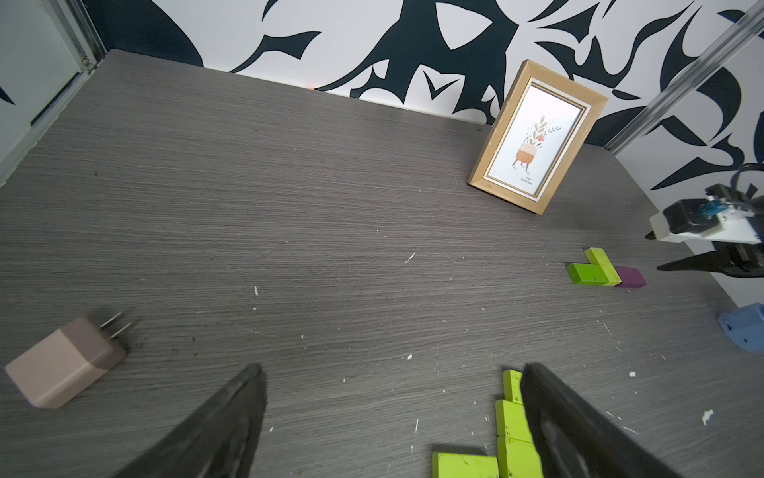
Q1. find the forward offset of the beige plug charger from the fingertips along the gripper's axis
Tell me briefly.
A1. Roughly 2.8 inches.

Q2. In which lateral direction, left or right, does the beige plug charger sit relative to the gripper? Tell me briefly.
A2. Left, no doubt.

